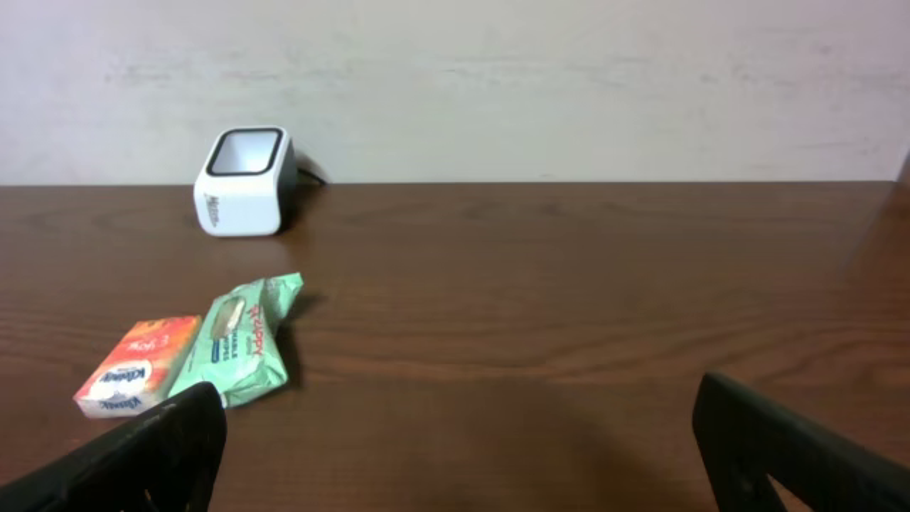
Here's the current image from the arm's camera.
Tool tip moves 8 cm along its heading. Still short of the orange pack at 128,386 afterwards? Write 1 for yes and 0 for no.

1

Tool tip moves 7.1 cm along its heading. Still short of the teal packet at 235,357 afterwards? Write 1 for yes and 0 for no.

1

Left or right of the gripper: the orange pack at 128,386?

left

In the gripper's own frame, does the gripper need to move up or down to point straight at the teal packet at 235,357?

down

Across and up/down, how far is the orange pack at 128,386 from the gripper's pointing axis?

19.8 cm to the left, 11.8 cm down

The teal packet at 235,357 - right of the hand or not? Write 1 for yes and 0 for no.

0

